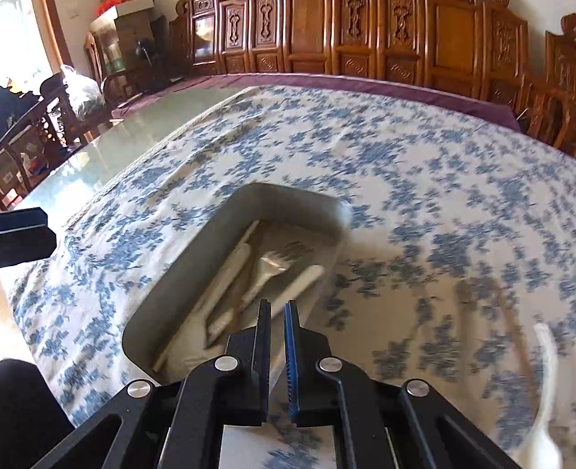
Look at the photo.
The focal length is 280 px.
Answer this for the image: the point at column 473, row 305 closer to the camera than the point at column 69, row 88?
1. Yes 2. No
1. Yes
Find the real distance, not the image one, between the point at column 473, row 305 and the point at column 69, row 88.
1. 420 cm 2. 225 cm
2. 225 cm
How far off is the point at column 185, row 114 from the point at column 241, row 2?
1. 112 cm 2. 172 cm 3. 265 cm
1. 112 cm
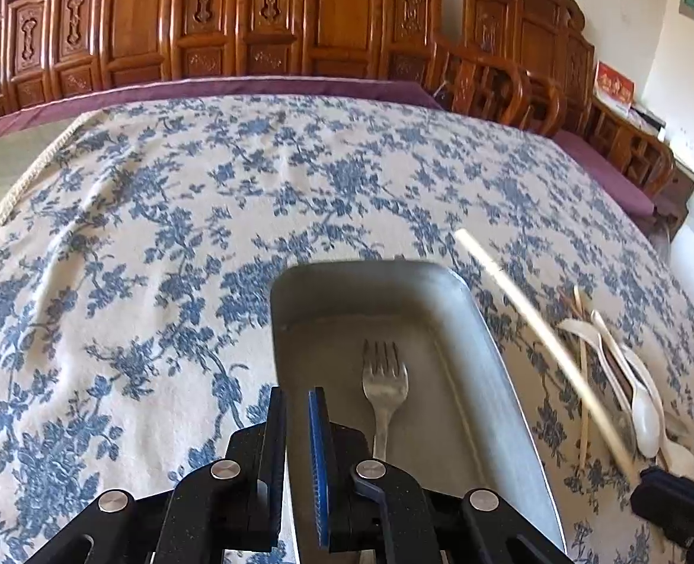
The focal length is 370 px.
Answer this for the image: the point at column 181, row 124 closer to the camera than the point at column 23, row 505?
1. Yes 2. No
2. No
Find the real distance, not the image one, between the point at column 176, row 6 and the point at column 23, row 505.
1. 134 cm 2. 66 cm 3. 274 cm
1. 134 cm
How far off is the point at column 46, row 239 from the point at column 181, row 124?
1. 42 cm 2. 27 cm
2. 27 cm
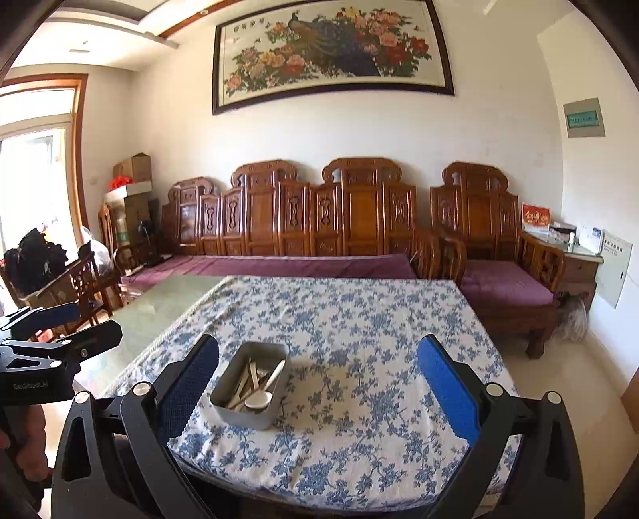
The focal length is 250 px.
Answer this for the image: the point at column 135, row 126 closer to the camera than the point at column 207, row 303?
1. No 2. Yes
1. No
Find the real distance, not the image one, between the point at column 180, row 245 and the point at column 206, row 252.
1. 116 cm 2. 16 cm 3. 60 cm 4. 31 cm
4. 31 cm
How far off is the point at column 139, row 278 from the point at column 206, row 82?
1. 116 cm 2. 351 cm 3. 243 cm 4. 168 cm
4. 168 cm
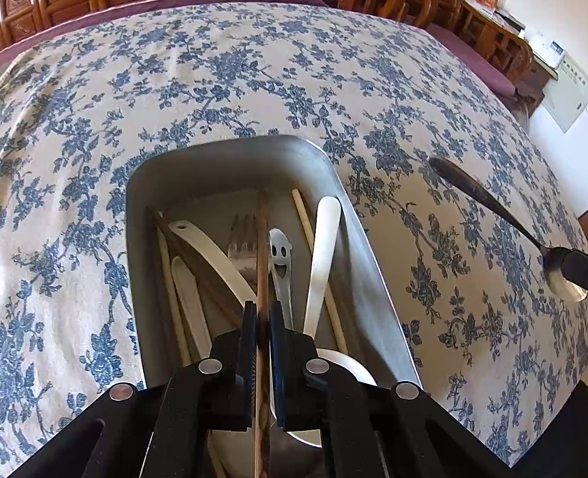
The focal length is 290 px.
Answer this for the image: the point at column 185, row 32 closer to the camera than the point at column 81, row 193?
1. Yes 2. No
2. No
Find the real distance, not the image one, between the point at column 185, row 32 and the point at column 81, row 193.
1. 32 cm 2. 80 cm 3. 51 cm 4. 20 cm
1. 32 cm
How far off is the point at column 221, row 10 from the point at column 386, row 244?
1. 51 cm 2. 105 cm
1. 51 cm
